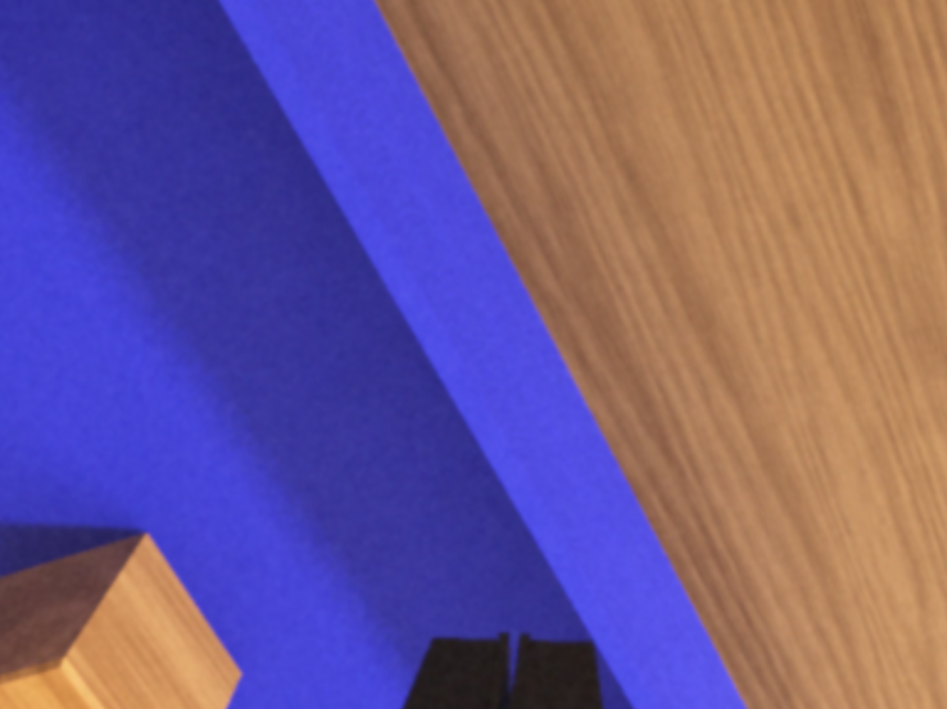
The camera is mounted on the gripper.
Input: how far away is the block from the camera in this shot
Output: 19.2 cm
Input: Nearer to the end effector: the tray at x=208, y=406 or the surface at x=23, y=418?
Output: the tray
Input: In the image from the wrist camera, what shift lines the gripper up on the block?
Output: left 7.9 cm, down 4.5 cm
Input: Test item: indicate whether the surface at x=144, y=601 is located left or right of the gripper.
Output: left
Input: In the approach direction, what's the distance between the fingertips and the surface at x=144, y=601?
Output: 7.4 cm
